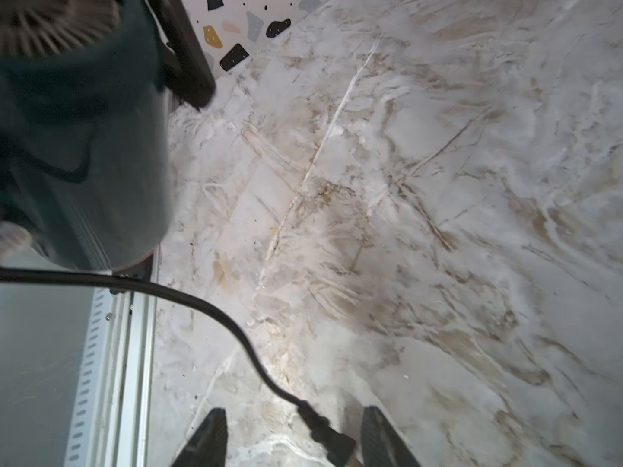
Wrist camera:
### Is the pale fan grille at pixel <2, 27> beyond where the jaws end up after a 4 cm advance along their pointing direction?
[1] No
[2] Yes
1

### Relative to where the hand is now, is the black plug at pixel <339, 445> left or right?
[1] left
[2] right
2

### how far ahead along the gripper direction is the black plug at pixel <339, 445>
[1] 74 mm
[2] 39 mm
1

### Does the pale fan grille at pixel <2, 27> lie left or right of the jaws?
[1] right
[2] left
2

